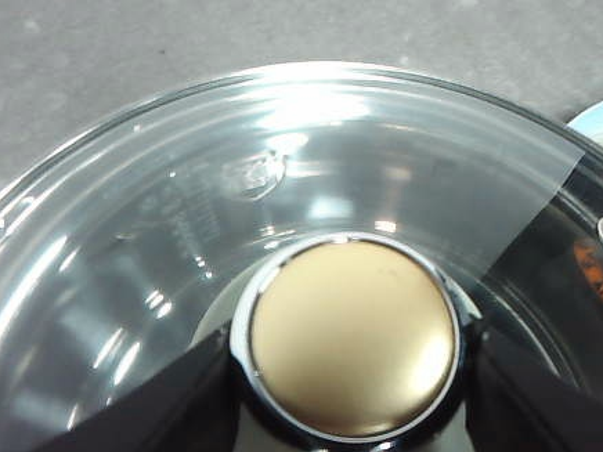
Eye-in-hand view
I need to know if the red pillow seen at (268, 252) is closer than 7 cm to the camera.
red pillow not found

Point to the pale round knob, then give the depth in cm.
(353, 337), 11 cm

